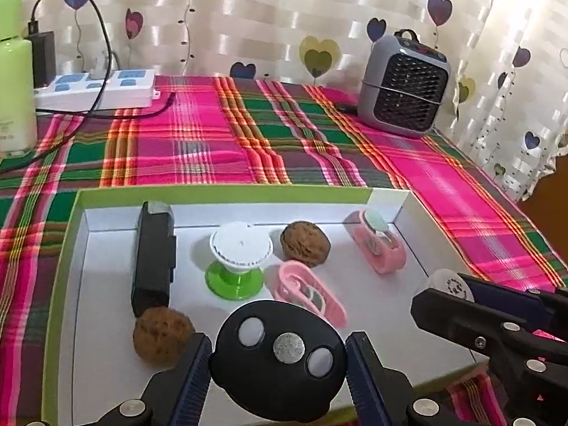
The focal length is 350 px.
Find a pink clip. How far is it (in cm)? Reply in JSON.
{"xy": [297, 286], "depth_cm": 19.0}
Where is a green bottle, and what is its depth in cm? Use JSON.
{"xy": [8, 91], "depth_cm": 20.3}
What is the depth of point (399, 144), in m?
0.419
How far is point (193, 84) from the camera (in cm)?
42.5
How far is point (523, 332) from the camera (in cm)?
9.8
